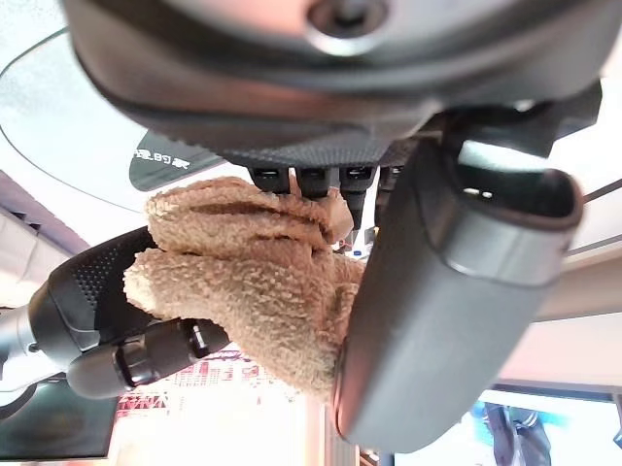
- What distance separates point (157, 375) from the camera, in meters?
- approximately 0.142m
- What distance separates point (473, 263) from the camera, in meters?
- approximately 0.053m
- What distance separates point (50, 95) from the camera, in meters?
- approximately 0.396m
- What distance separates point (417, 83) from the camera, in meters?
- approximately 0.045m
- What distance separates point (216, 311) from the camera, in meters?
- approximately 0.126m
